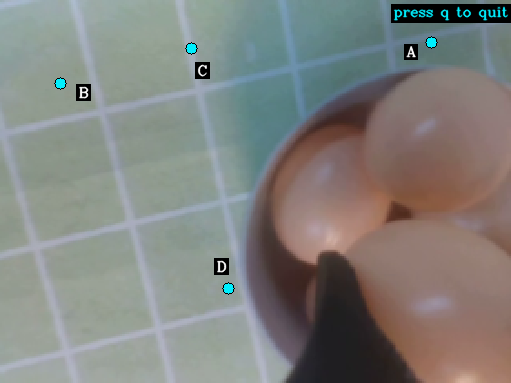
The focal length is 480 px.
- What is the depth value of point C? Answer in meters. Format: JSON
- {"result_m": 0.200}
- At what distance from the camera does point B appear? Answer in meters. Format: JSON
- {"result_m": 0.200}
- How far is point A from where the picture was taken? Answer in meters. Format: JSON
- {"result_m": 0.205}
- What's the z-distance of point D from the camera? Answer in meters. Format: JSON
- {"result_m": 0.214}
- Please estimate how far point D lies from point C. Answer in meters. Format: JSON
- {"result_m": 0.105}
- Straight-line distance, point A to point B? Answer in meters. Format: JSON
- {"result_m": 0.155}
